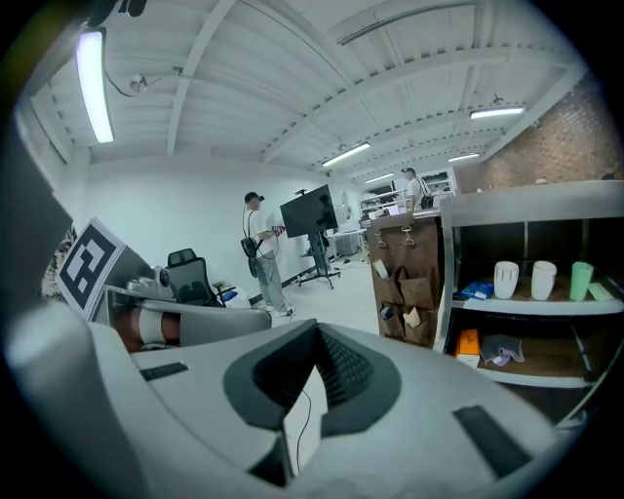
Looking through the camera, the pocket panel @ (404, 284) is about 1.4 feet away.
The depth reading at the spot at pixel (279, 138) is 7.6 feet.
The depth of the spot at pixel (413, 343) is 1.6 feet.
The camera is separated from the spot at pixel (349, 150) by 8.4 feet.
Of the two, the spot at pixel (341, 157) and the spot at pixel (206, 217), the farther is the spot at pixel (341, 157).
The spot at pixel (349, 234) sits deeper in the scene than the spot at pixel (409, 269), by 10.3 feet.
